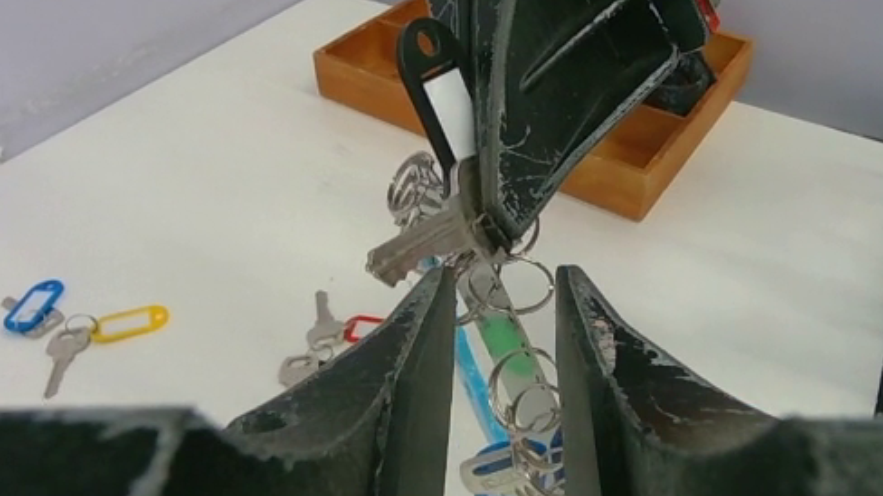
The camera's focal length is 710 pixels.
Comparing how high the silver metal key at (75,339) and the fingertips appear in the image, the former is lower.
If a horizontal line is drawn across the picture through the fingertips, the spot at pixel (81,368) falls below it.
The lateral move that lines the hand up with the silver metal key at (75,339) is 28.6 centimetres to the left.
